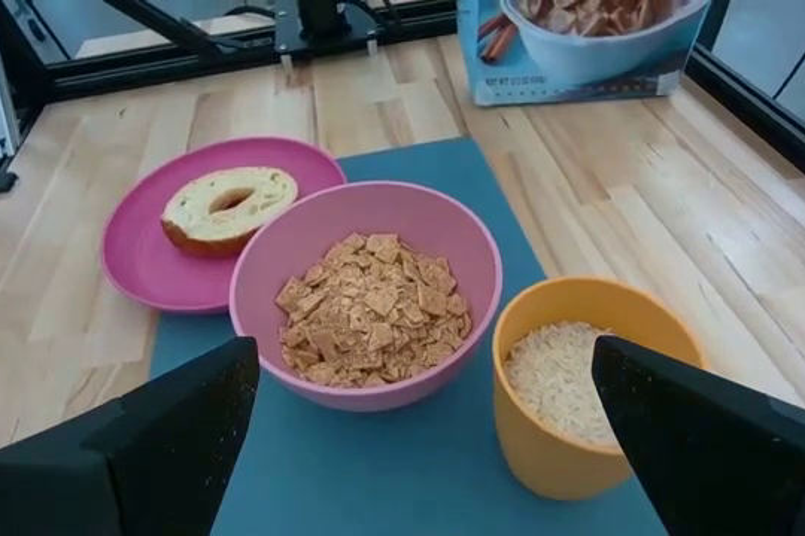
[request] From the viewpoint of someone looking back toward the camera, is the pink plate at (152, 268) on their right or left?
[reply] right
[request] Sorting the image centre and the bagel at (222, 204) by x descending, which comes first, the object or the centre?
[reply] the centre
